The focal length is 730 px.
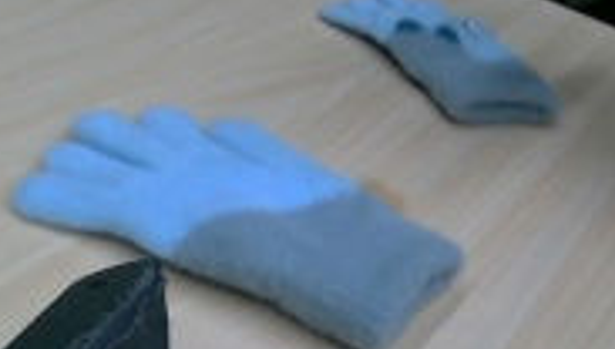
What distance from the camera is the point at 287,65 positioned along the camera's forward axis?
1.104 ft

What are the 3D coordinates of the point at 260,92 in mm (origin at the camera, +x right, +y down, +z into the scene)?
(-19, -34, 313)

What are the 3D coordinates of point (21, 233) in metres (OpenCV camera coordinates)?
(-0.083, 0.018, 0.220)

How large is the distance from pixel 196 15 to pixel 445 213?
16.9 centimetres

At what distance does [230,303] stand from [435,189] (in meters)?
0.10

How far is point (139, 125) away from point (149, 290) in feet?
0.60

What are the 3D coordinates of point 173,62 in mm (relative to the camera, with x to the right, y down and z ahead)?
(-56, -47, 322)

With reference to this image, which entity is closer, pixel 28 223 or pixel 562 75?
pixel 28 223

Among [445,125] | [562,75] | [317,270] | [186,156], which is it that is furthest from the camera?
[562,75]

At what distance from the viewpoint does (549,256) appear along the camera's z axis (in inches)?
9.86

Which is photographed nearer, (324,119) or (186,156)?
(186,156)

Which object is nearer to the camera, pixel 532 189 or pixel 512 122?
pixel 532 189

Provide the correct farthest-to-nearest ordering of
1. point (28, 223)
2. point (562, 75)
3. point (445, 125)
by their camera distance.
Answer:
1. point (562, 75)
2. point (445, 125)
3. point (28, 223)

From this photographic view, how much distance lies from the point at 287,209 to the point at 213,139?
4.7 centimetres

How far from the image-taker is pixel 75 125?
0.849 feet

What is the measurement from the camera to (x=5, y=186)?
236 millimetres

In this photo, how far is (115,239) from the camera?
22.3cm

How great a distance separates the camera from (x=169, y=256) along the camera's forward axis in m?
0.21

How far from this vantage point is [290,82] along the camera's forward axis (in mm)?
325

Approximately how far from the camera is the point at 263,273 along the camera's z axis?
200mm

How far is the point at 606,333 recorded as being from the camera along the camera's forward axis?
22.2 cm

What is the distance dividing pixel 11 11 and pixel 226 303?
7.64 inches

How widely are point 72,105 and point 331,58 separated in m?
0.12
